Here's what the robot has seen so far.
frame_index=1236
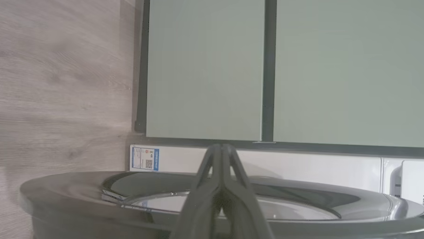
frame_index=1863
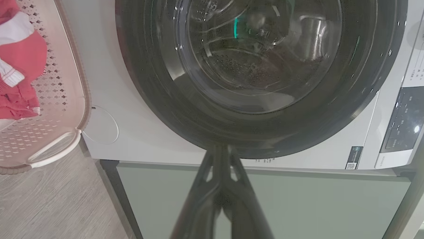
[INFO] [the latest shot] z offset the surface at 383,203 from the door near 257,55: 0.081 m
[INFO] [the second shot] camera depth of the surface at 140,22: 0.445 m
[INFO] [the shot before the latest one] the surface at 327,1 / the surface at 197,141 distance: 0.448 m
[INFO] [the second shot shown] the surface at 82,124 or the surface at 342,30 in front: The surface at 342,30
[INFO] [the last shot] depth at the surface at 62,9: 0.436 m
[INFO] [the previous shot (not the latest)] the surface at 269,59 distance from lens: 0.550 m
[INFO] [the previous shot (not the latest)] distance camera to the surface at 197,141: 0.626 m
